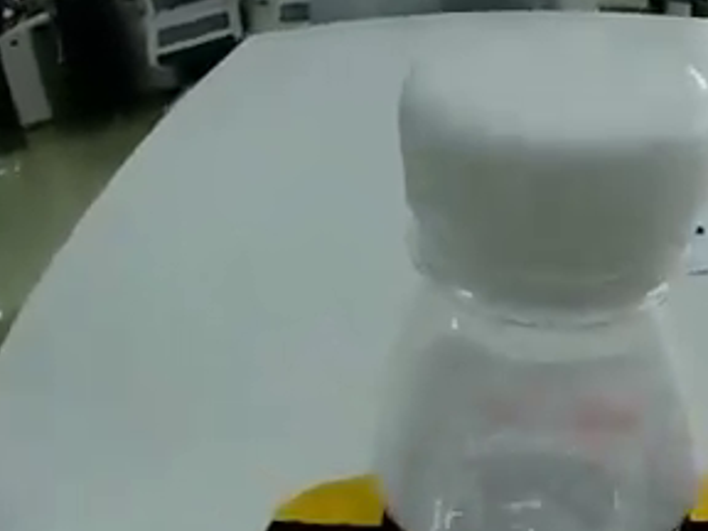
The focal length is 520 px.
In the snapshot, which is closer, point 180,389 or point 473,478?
point 473,478

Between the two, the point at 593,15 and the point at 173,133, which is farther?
the point at 593,15

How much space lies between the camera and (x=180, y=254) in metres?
0.344

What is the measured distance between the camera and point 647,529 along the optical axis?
6.4 centimetres

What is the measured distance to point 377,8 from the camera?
797 mm

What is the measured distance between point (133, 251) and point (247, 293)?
0.394ft

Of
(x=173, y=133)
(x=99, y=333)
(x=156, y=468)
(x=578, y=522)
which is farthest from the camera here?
(x=173, y=133)

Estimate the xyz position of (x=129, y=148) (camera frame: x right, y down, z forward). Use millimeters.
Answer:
(-1218, -564, 2495)

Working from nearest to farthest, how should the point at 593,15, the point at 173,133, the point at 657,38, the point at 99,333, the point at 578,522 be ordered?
the point at 578,522 → the point at 99,333 → the point at 173,133 → the point at 657,38 → the point at 593,15

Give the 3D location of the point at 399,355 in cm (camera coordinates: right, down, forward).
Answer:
(2.1, 4.2, 24.4)

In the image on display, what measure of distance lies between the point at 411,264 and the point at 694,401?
16.7 cm

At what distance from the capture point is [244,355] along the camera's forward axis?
265 millimetres

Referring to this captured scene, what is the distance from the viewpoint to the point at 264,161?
424 millimetres

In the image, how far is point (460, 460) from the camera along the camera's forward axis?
75mm

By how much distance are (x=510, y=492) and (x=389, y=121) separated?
1.321 ft

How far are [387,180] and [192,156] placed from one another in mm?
205

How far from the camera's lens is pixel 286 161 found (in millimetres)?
416

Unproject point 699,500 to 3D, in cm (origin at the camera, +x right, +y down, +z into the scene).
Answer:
(5.9, 4.5, 7.3)

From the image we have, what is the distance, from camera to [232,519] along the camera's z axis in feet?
0.645

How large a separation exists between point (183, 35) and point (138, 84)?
865 millimetres

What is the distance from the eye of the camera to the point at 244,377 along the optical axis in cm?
25.4

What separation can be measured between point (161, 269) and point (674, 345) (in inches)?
12.26

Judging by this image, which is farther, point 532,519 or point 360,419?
point 360,419
